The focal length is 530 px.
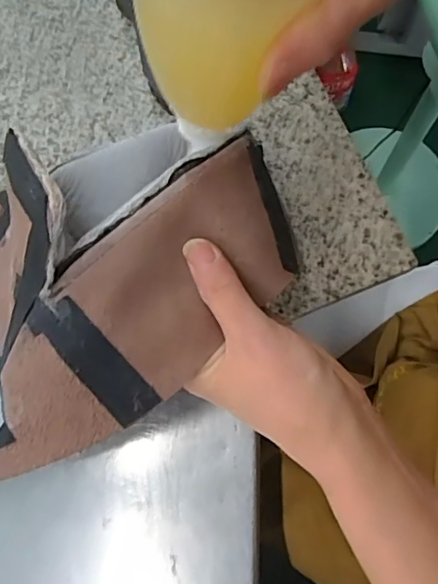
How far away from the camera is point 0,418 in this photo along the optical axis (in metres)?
0.244

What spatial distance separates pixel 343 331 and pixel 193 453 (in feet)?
0.721

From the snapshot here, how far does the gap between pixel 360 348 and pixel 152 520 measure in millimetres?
267

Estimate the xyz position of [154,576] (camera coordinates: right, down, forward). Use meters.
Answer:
(-0.035, 0.157, 0.321)

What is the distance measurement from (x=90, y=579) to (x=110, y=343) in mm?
168

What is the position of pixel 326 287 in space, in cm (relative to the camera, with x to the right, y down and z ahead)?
(6.9, -0.5, 33.3)

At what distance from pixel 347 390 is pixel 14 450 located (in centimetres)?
14.5

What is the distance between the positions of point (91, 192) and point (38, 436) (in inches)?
5.25

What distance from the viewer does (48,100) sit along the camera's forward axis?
1.210 feet

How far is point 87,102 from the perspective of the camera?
36.7 centimetres

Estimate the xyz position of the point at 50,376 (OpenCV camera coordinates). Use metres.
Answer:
(-0.070, 0.033, 0.234)

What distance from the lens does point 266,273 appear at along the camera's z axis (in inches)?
10.31

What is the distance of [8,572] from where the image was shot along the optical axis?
0.324 meters

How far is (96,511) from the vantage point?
1.078ft

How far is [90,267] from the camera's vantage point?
236 millimetres

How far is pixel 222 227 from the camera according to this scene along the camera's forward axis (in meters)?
0.252

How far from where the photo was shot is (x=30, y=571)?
1.065 feet

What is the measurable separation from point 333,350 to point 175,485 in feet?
0.729
